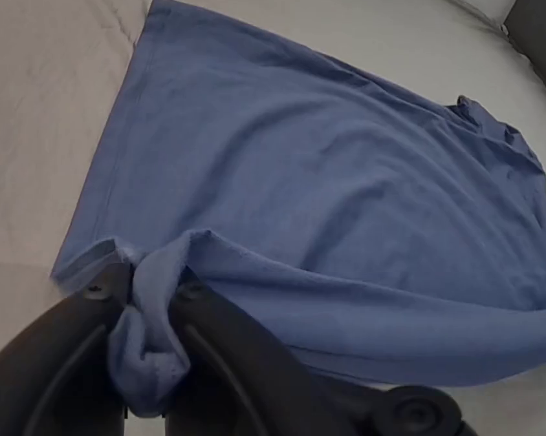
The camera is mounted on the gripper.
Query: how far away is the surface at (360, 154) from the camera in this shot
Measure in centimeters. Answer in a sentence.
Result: The surface at (360, 154) appears at a camera distance of 38 cm.
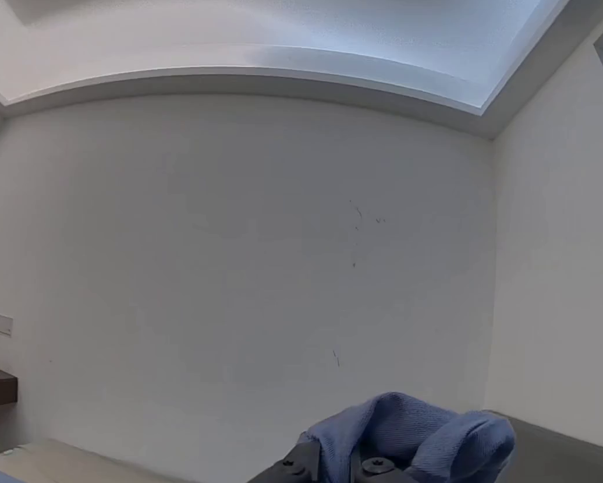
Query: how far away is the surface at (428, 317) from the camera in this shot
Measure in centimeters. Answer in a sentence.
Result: The surface at (428, 317) appears at a camera distance of 130 cm.
